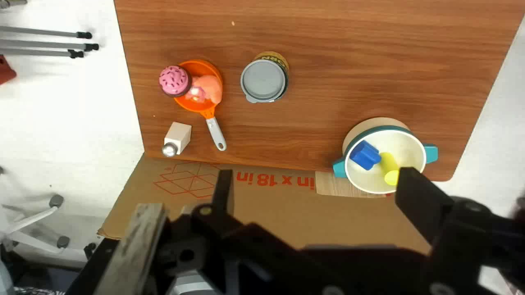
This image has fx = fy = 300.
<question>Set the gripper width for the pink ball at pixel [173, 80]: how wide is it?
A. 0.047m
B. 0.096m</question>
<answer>A</answer>
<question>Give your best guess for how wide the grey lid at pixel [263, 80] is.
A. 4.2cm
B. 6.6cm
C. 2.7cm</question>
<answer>B</answer>
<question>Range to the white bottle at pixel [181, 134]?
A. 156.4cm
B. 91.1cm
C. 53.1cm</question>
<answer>C</answer>
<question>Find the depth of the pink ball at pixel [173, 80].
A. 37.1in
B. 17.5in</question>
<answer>B</answer>
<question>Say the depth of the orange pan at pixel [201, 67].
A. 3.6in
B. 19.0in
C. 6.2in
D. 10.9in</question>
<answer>B</answer>
